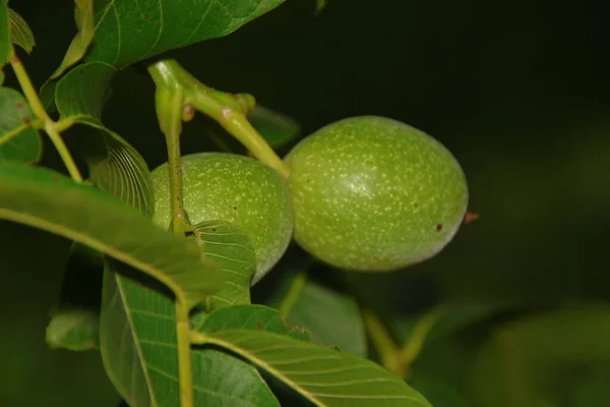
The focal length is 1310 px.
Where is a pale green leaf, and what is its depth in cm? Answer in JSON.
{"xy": [229, 260], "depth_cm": 31.8}
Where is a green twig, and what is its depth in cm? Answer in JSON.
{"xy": [221, 110], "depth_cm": 36.1}
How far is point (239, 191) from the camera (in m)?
0.341
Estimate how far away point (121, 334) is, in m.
0.305
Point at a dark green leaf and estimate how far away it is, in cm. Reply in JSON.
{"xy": [104, 140], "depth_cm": 31.8}
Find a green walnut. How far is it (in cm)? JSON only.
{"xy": [374, 193], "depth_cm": 35.8}
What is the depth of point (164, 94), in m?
0.348
